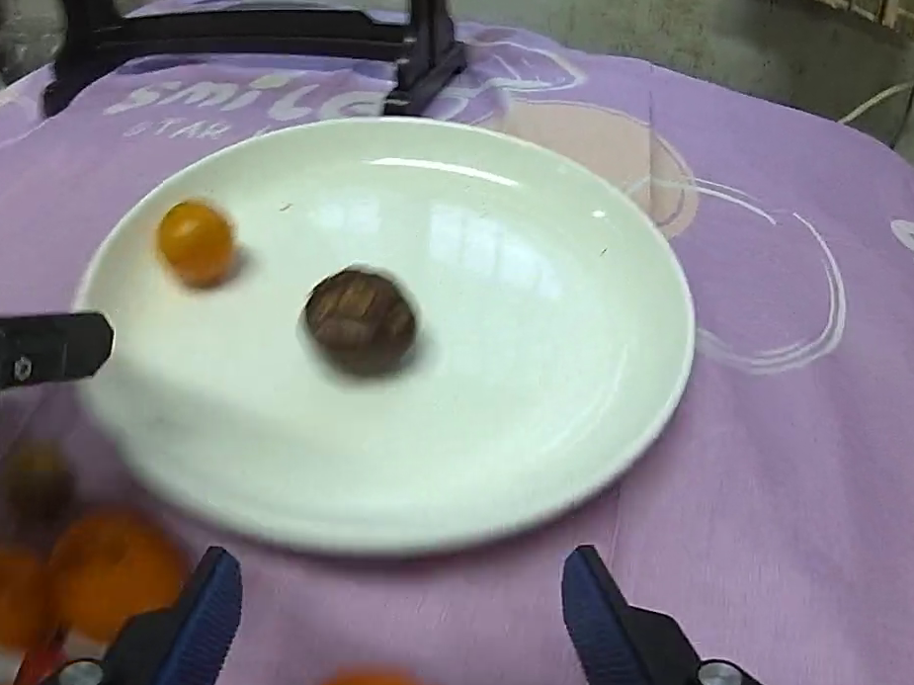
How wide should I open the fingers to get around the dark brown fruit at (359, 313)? 3.8 cm
